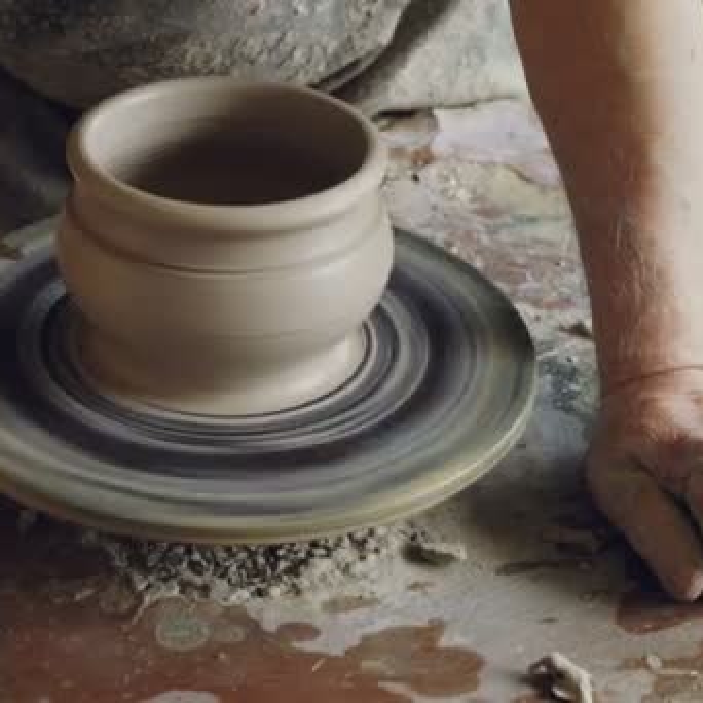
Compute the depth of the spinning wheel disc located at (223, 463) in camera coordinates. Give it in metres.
1.038 m
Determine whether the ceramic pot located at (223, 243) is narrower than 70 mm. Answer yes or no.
no
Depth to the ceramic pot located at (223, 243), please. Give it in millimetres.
1014 mm
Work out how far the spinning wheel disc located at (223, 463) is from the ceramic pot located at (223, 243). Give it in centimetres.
10.2 cm
